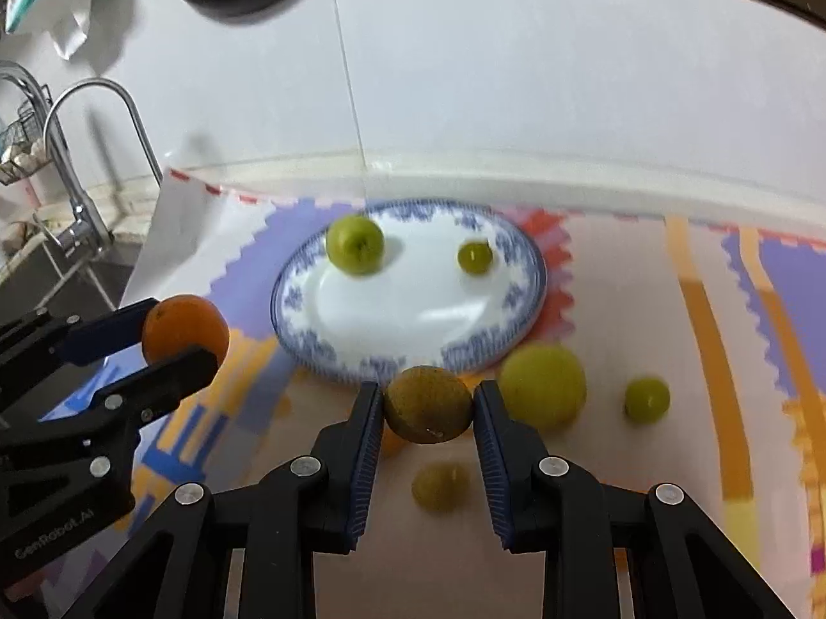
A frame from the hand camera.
<question>what's the real distance the green apple at 352,236 to the large orange at 182,320</question>
<answer>18.4 cm</answer>
<question>I'm wondering whether the green apple at 352,236 is less wide than 9.2 cm. Yes or no?</question>
<answer>yes</answer>
<question>For my depth test, please say which of the brownish fruit at 427,407 and the green apple at 352,236 is the farther object.</question>
<answer>the green apple</answer>
<question>Distance of the brownish fruit at 427,407 relative to the blue-patterned plate at 420,311?</question>
<answer>17.7 cm</answer>
<question>Which has the larger distance to the camera, the blue-patterned plate or the large orange at 182,320?</question>
<answer>the blue-patterned plate</answer>
